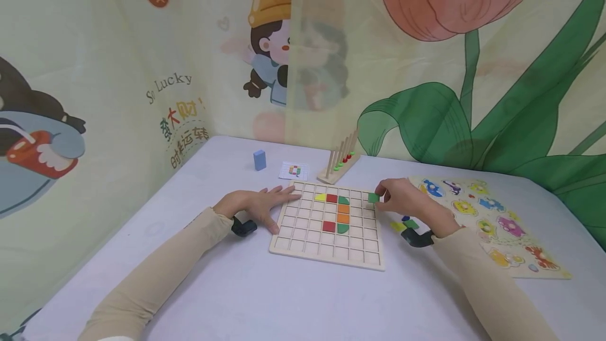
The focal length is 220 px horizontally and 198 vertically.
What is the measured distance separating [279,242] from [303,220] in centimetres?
7.6

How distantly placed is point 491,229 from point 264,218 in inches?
19.75

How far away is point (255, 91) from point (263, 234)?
43.2 centimetres

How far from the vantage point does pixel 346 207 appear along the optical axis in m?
0.525

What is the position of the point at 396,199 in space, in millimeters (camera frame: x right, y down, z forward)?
(179, 61, 430)

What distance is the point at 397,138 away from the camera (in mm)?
661

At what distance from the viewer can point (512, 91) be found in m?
0.531

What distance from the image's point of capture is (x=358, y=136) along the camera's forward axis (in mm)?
675

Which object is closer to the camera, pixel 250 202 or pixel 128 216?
pixel 250 202

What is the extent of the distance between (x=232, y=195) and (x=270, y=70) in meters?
0.386

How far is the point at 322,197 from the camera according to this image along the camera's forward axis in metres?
0.543

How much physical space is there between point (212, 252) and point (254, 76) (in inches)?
19.18

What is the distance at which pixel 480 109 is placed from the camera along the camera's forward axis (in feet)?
1.883

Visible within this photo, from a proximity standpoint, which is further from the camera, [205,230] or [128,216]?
[128,216]

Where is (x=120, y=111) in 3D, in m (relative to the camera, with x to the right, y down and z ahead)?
(-0.406, -0.145, 0.493)

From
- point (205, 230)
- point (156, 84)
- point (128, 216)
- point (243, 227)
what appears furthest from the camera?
point (156, 84)

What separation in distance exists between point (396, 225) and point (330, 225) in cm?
14.8

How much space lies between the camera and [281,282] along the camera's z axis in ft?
1.265

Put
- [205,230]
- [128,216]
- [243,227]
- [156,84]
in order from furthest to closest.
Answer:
[156,84]
[128,216]
[243,227]
[205,230]

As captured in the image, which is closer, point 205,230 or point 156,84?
point 205,230

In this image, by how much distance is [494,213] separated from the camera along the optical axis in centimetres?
53.9

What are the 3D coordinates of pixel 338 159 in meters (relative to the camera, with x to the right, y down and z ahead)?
(0.096, -0.035, 0.626)

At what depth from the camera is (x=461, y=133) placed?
24.57 inches
